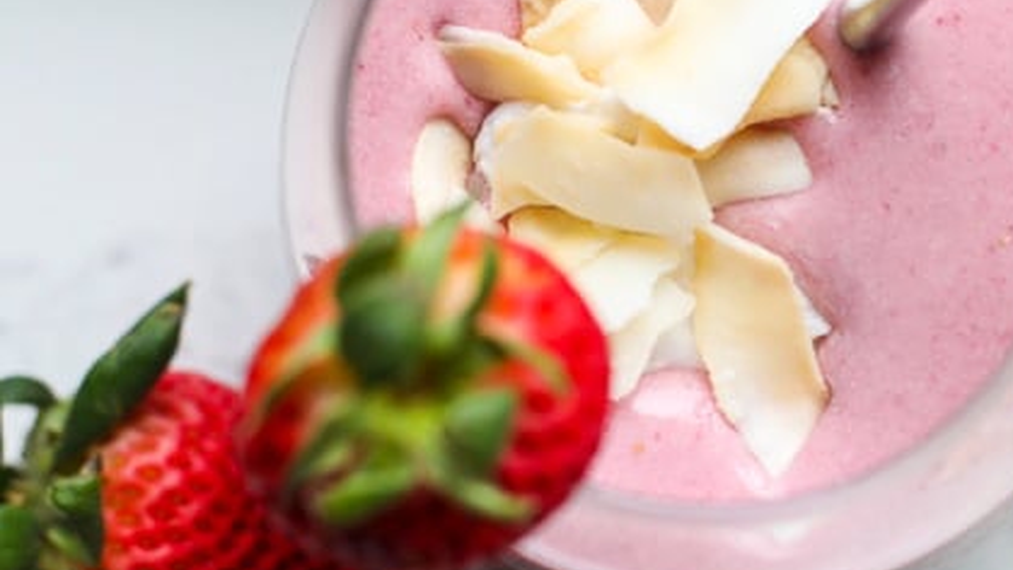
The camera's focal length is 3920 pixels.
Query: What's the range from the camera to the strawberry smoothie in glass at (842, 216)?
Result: 376 mm
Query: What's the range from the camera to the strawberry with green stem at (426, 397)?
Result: 316 mm
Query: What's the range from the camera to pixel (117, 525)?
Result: 389 mm
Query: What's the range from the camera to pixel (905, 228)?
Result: 376 mm
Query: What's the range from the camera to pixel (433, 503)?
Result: 313 mm
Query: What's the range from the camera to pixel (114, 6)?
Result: 429 mm
